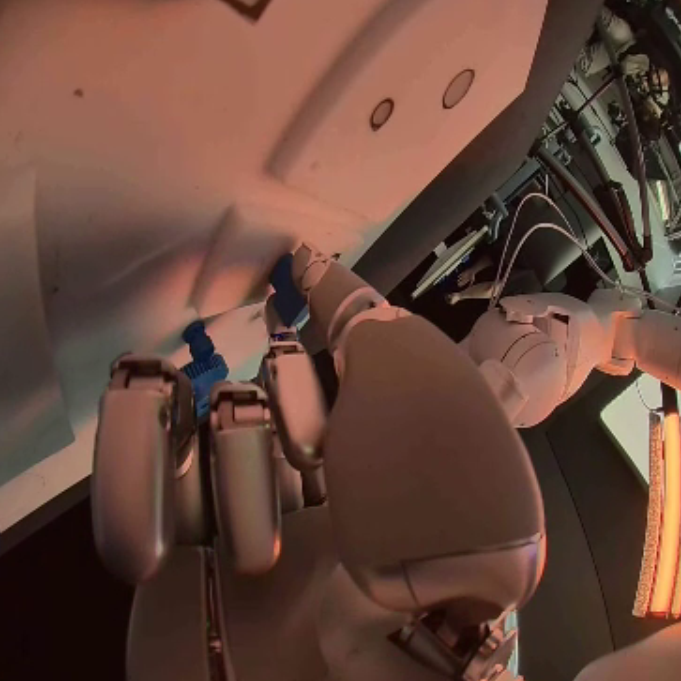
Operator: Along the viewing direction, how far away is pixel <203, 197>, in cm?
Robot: About 7.5 cm.
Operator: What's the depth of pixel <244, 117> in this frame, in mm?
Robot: About 63 mm.
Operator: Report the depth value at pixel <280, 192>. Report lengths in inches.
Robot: About 3.9 in.
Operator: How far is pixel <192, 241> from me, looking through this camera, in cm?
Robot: About 8.5 cm.
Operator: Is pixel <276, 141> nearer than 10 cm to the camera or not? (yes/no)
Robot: Yes.
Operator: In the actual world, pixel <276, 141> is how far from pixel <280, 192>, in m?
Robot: About 0.022 m.
